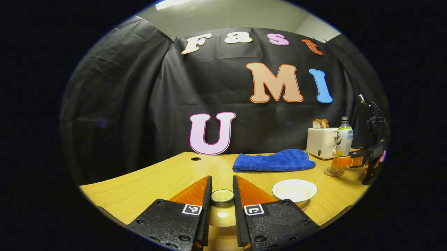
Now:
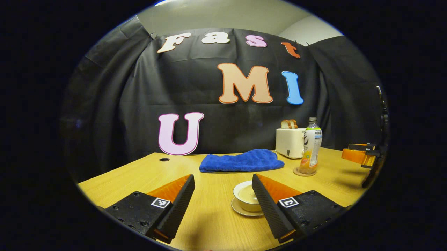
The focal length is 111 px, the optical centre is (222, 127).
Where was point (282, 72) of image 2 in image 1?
[309, 70]
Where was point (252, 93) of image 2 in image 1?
[283, 93]
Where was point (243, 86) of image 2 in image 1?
[273, 85]
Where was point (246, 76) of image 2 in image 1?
[275, 75]
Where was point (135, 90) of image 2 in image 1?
[164, 91]
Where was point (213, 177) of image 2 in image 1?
[247, 177]
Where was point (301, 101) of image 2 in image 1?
[330, 99]
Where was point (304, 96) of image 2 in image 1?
[333, 94]
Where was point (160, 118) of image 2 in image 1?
[191, 117]
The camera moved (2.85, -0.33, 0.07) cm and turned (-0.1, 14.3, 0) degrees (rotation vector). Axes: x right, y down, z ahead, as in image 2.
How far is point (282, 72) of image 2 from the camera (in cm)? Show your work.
Match in image 1: (309, 70)
Lens distortion: too large to triangulate
Depth ≈ 67.7 cm
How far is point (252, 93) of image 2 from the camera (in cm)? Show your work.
Match in image 1: (283, 93)
Lens distortion: too large to triangulate
Depth ≈ 68.9 cm
